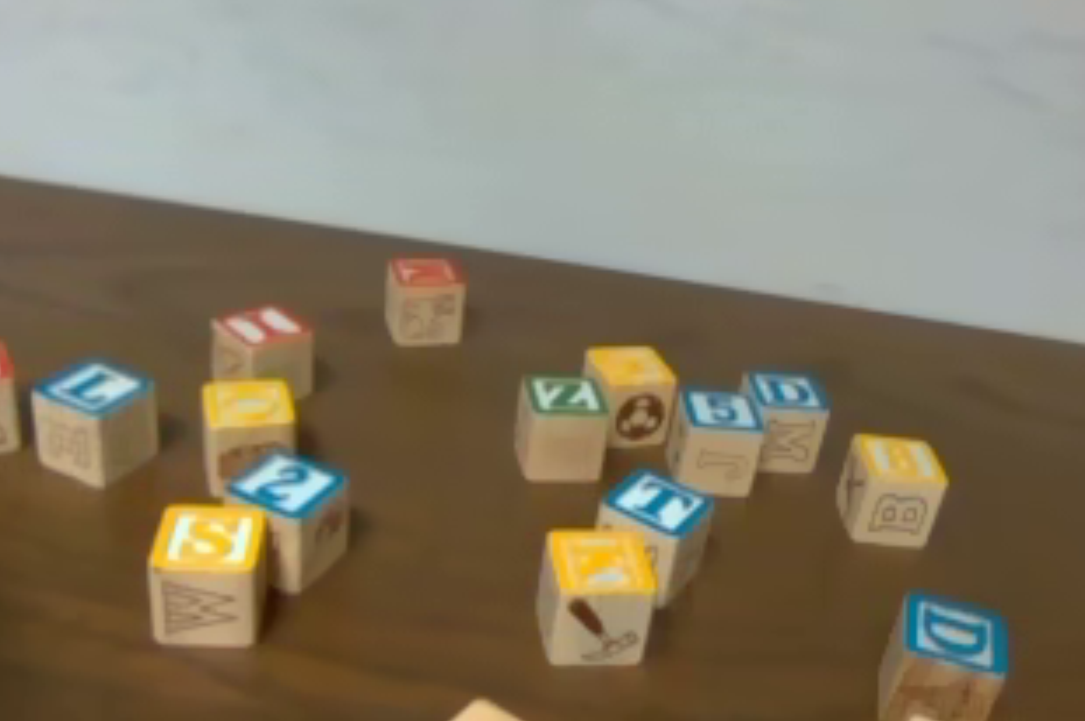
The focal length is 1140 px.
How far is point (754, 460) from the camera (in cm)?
43.7
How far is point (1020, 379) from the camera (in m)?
0.573
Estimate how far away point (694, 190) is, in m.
0.599
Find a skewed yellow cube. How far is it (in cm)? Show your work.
Location: (204, 572)
Opposite edges: (208, 505), (208, 645)
Size in pixels = 645 − 505 = 140 px
Physical size ≈ 4.1 cm
Depth = focal length × physical size / size in pixels = 1140 × 4.1 / 140 = 33.4 cm
